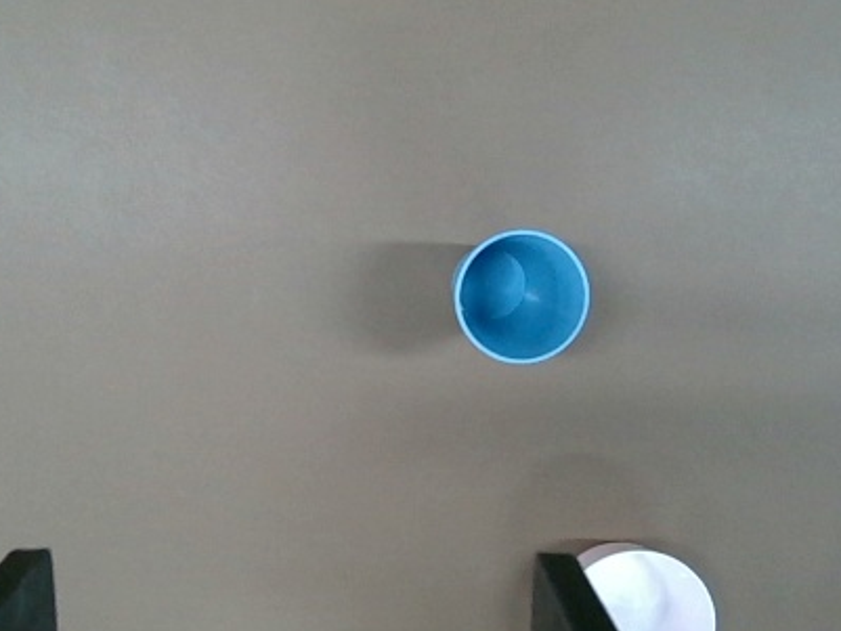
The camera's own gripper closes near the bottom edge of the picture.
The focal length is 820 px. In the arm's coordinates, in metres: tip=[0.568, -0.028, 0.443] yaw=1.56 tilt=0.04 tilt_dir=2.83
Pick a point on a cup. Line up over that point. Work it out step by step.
Cup: at (521, 284)
Where the gripper would land: (325, 346)
Gap right in the image ≈ 0.142 m
Gap up in the image ≈ 0.045 m
Image right, in the arm's axes = (cos(yaw), sin(yaw)) = (cos(1.56), sin(1.56)) = (0.011, 1.000)
Image up, in the arm's axes = (-sin(yaw), cos(yaw)) = (-1.000, 0.011)
Move = gap right × image right + gap up × image up = 0.142 × (0.011, 1.000) + 0.045 × (-1.000, 0.011) = (-0.043, 0.142) m
Goal = tip + move = (0.568, -0.028) + (-0.043, 0.142) = (0.525, 0.114) m
Distance to move = √((-0.043)² + 0.142²) = 0.148 m
Lined up before moving (within 0.02 m)? 0.148 ≥ 0.02, so no
